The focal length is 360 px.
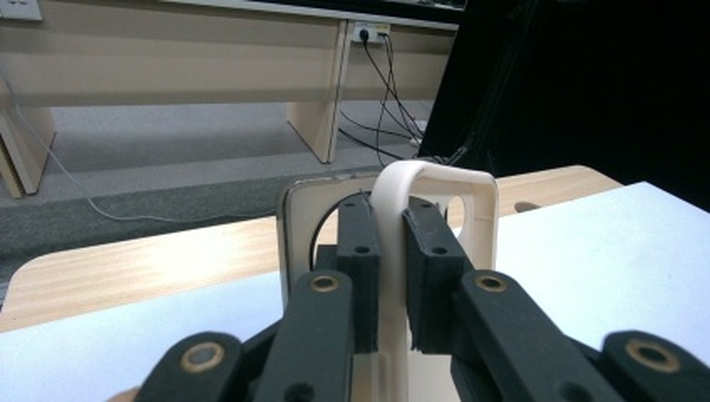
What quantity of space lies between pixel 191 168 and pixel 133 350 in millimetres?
1548

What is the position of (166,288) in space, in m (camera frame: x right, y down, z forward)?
(-0.156, 0.073, 0.300)

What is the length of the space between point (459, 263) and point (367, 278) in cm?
2.0

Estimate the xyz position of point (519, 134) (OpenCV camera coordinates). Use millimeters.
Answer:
(622, -250, 1364)

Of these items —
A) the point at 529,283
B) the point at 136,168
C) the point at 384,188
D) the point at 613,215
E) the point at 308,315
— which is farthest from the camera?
the point at 136,168

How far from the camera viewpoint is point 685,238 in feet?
1.469

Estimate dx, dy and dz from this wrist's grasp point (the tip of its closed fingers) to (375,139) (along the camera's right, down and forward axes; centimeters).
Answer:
(11.3, -36.6, 200.9)

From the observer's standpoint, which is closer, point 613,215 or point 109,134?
point 613,215

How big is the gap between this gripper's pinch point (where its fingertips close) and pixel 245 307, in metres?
0.196

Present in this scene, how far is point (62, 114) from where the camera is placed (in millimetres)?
1877

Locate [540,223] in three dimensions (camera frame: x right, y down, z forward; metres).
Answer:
(0.219, 0.026, 0.429)

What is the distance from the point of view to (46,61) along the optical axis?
1.156m

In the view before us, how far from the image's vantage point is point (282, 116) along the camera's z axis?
2.262 m

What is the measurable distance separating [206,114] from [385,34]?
47.09 inches

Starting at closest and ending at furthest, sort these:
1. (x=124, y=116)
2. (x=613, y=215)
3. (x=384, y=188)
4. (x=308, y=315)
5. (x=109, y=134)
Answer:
(x=308, y=315) < (x=384, y=188) < (x=613, y=215) < (x=109, y=134) < (x=124, y=116)

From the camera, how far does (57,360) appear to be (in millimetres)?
218

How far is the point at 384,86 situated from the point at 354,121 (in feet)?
1.888

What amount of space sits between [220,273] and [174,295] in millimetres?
51

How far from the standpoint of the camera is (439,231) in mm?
88

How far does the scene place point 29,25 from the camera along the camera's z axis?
3.580ft

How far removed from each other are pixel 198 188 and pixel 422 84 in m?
1.139

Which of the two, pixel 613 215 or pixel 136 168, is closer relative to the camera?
pixel 613 215

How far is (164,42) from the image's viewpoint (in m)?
1.253

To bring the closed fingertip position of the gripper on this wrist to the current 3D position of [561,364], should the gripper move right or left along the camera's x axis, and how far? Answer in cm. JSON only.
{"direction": "right", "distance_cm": 1.9}

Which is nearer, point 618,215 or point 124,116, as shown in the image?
point 618,215

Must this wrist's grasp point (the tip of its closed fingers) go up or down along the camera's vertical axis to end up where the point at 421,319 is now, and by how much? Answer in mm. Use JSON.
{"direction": "down", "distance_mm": 19}

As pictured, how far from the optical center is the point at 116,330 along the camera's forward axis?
0.241 metres
